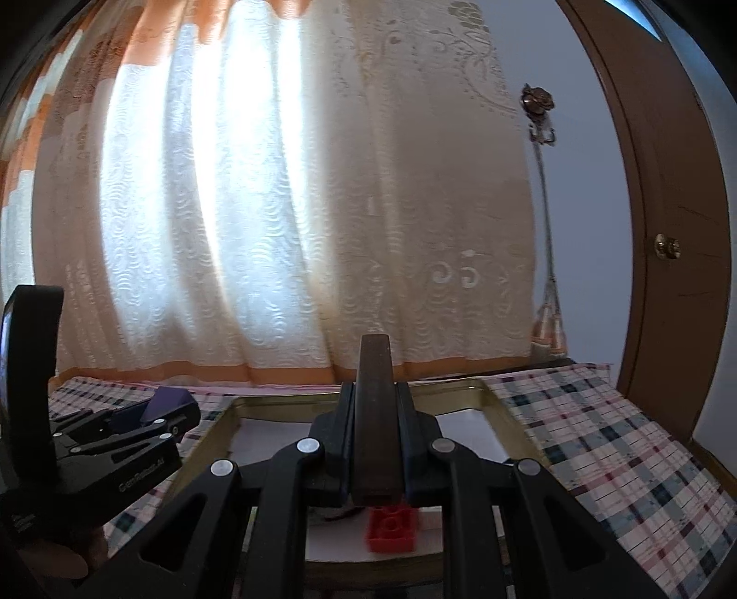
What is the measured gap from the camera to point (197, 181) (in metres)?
0.33

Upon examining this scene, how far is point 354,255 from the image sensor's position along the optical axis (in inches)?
14.31

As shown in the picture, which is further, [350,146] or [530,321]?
[530,321]

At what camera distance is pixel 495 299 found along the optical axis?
37.5cm

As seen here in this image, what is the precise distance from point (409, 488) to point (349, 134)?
377mm

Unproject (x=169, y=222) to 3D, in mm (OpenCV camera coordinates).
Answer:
(-316, -148, 341)

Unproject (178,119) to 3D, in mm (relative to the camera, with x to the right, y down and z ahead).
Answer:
(-311, -318, 289)

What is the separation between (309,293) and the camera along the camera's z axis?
0.38 metres

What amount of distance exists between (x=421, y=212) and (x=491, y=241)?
0.10 metres

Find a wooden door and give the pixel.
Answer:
(668, 231)

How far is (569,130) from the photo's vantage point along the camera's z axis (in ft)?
1.15

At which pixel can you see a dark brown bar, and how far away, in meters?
(373,415), 0.094 meters

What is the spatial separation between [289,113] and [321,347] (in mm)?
348

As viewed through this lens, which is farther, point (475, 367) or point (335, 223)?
point (475, 367)

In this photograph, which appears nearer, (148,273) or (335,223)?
(335,223)

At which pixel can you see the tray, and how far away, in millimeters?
(502, 410), 241 millimeters

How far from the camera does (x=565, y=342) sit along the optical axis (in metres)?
0.43

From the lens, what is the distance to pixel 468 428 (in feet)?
0.90

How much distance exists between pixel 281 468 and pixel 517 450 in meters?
0.22

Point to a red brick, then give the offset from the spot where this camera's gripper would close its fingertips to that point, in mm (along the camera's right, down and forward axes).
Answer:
[392,528], offset (13, 105, 22)

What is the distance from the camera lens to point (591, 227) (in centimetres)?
39.7
